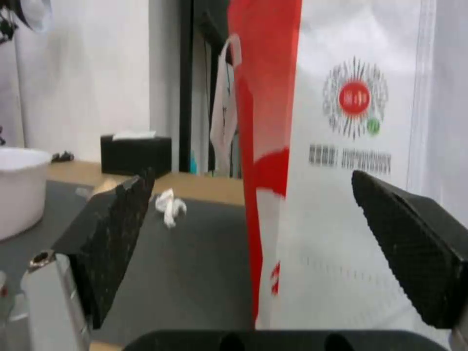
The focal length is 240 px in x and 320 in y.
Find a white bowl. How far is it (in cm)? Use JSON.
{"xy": [25, 196], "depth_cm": 41.0}
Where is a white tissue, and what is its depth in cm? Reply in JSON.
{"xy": [168, 205], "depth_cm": 49.8}
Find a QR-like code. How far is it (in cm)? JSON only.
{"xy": [322, 155], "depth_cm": 19.2}
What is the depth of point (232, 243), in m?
0.453
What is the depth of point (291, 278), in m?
0.206
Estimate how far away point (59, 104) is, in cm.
96.3
